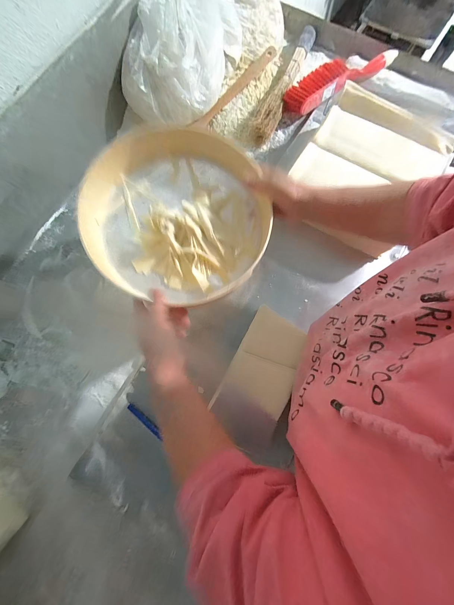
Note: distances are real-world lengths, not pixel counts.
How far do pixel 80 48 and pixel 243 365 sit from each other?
2.259ft

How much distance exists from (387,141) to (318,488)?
0.644m

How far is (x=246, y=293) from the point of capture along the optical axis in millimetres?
537

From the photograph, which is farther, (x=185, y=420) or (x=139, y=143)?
(x=139, y=143)

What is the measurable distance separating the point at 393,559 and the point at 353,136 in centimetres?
64.8

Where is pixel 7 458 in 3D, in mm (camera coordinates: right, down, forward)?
(-447, 318, 500)

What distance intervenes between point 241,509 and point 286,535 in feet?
0.158

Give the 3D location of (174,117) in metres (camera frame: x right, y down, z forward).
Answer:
(-0.129, -0.453, 0.600)

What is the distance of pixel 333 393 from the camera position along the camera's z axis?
0.245 metres

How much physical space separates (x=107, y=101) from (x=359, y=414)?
800 mm

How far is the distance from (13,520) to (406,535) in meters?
0.662

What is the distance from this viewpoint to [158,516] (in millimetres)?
455

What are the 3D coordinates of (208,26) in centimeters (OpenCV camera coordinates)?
(-4.3, -63.8, 56.7)

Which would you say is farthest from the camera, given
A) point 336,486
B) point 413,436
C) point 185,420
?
point 185,420

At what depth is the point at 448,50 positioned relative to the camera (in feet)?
5.114

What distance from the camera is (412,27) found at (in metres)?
1.400

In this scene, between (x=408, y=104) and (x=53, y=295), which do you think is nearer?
(x=53, y=295)

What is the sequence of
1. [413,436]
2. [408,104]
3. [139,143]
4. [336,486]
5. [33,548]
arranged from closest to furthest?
[413,436] → [336,486] → [139,143] → [33,548] → [408,104]

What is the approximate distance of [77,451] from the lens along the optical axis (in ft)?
1.605

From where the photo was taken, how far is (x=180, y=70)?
0.542m

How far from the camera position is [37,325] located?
56.3cm

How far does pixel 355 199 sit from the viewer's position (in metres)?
0.365

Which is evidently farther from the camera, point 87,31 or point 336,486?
point 87,31
